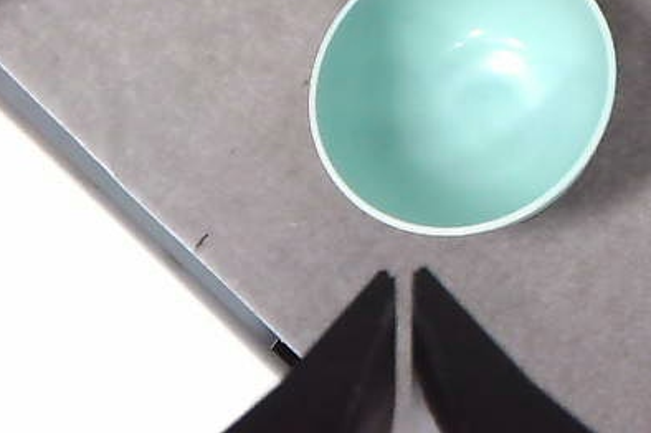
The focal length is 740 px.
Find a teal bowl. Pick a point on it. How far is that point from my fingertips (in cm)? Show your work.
Where the fingertips would meet: at (405, 294), depth ≈ 12.3 cm
Teal bowl: at (465, 90), depth ≈ 33.9 cm
Ahead = object depth − fingertip depth = 33.9 − 12.3 = 21.6 cm
Right of the fingertips ≈ 2.9 cm
Down from the fingertips ≈ -4.1 cm
Total distance = √(ahead² + right² + down²) = √(21.6² + 2.9² + (-4.1)²) = 22.2 cm
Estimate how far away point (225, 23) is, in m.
0.399
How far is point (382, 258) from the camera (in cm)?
33.0
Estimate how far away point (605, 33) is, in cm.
27.6
